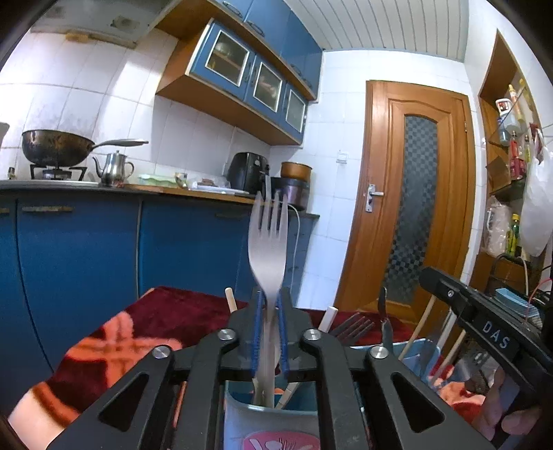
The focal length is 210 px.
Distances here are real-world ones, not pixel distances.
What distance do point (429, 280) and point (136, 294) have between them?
69.3 cm

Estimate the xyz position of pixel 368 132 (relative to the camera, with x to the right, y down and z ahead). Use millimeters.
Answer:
(667, -721, 1238)

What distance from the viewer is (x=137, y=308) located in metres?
0.292

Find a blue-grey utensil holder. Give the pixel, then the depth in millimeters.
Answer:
[242, 415], 83 millimeters

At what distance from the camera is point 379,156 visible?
3.941 feet

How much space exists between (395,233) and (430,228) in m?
0.253

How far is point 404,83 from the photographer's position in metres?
1.039

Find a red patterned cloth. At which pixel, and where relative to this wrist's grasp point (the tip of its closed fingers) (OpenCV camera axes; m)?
(138, 332), offset (-0.188, 0.100, 0.107)

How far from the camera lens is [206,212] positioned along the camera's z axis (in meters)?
0.722

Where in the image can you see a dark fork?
[353,327]

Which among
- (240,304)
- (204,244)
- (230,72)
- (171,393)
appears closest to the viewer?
(171,393)

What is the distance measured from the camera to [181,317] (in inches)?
12.19

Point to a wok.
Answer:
[55,145]

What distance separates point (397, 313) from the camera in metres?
1.196

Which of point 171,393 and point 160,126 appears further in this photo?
point 160,126

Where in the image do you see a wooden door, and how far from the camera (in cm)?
(411,208), 114.4 cm

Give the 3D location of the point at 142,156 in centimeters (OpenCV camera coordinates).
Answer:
(-65.5, -40.6, 88.7)

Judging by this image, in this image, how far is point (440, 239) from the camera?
3.469 feet

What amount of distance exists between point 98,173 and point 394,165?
1635 millimetres

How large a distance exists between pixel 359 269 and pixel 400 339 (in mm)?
1035

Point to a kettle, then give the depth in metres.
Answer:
(114, 168), 0.712 metres

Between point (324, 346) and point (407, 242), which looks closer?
point (324, 346)

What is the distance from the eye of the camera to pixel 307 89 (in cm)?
131.3
